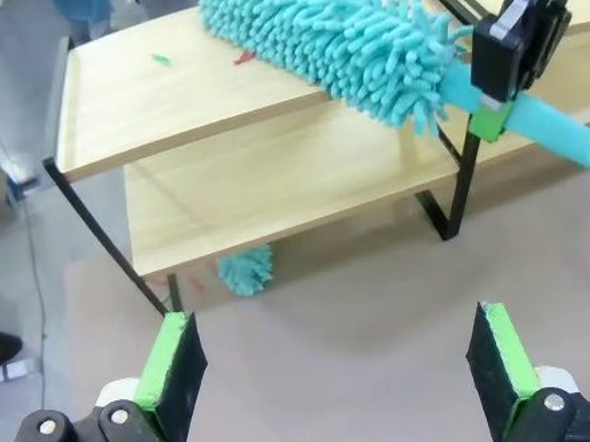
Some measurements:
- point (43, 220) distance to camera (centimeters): 190.1
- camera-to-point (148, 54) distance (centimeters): 46.6
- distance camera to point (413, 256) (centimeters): 68.2
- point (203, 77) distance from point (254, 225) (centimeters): 18.8
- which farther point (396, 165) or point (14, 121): point (14, 121)
